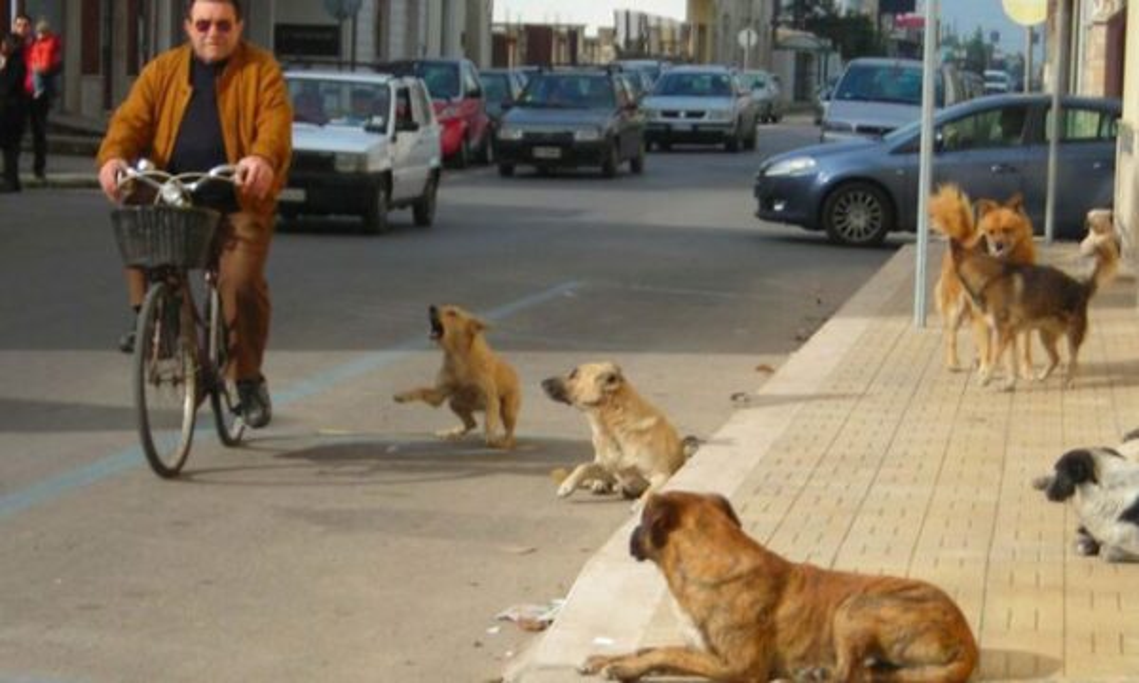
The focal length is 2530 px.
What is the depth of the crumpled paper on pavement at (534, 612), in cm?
816.4
